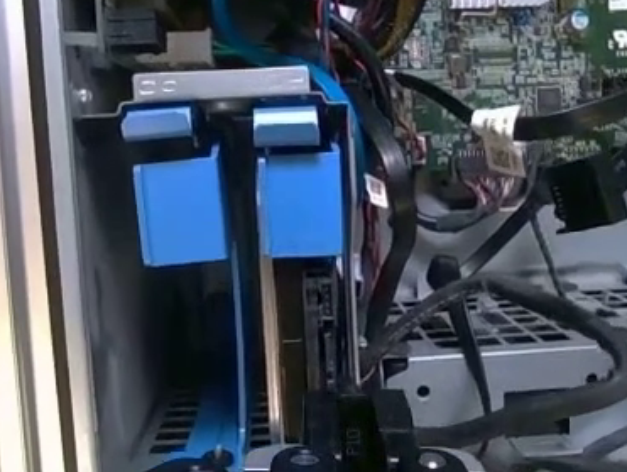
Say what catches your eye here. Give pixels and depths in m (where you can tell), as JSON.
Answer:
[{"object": "loose cables", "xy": [622, 376]}, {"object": "disk", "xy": [299, 325], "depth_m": 0.178}]

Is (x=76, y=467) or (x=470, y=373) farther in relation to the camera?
(x=470, y=373)

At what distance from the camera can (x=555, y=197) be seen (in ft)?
0.450

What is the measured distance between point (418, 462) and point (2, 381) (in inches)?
10.77

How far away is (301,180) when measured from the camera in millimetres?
168

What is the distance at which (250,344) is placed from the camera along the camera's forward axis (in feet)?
0.689

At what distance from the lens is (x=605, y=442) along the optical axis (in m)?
0.232

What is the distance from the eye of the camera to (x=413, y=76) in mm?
290

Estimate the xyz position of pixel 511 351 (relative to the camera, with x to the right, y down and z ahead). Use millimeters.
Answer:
(70, 40, 238)

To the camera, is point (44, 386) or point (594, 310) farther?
point (44, 386)

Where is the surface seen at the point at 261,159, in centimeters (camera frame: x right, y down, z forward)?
(-1.3, -1.9, 16.6)

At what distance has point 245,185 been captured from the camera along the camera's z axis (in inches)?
7.07

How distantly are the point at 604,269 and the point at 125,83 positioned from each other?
0.249 meters

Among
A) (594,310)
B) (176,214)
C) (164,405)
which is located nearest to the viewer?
(176,214)

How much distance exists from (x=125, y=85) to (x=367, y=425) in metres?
0.114

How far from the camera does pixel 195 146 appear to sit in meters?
0.168

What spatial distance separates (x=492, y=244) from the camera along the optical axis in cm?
30.1

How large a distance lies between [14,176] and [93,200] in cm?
17.3
